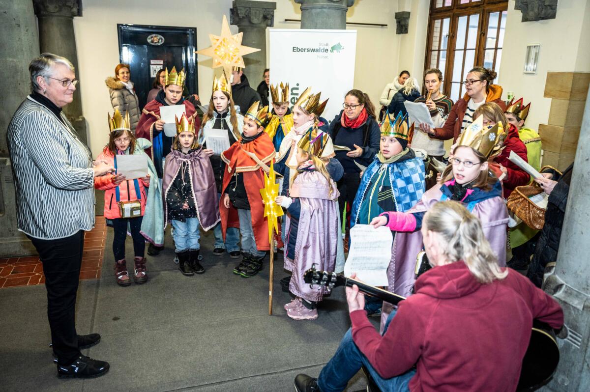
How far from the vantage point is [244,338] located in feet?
10.7

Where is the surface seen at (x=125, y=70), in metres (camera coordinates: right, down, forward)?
(-2.58, -1.92, 7.11)

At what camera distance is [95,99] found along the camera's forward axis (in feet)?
27.7

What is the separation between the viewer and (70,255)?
2.64 metres

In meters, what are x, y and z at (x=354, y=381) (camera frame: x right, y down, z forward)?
(0.37, 1.15, 2.90)

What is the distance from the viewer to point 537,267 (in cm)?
281

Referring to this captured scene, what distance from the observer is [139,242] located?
4113 millimetres

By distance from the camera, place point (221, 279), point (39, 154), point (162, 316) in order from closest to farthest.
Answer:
point (39, 154), point (162, 316), point (221, 279)

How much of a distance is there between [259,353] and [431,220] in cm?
184

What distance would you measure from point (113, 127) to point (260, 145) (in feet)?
4.02

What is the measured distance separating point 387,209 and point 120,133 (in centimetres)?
223

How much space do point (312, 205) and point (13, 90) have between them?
3.10 metres

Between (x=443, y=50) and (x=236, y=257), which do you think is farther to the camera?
(x=443, y=50)

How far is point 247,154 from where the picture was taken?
160 inches

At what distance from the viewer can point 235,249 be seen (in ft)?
15.4

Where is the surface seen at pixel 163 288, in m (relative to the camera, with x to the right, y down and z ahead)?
(-1.13, 0.79, 4.00)

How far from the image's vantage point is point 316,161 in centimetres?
336

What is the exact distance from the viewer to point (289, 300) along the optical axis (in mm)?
3848

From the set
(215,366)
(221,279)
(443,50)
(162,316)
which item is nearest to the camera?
(215,366)

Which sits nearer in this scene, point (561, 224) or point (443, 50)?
point (561, 224)

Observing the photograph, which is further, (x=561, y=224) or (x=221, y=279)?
(x=221, y=279)

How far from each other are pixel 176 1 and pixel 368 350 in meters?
8.19

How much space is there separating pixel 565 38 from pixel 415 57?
3686 mm
